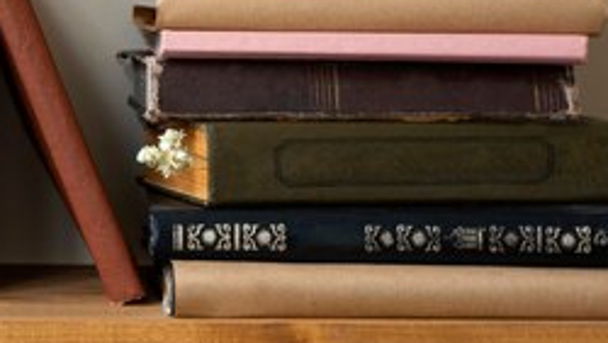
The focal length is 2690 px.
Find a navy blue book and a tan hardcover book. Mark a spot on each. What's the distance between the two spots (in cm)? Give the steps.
Navy blue book: at (387, 232), depth ≈ 121.7 cm
Tan hardcover book: at (378, 1), depth ≈ 122.7 cm
Gap across the image ≈ 10.4 cm
Depth gap = 122.7 - 121.7 = 1.0 cm
Distance = √(gap across the image² + depth gap²) = √(10.4² + 1.0²) = 10.4 cm
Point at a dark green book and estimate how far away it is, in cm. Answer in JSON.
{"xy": [392, 161], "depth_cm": 122.1}
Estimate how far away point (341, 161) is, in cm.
122.1
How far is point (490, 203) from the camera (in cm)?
122.5
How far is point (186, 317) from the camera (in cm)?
121.7
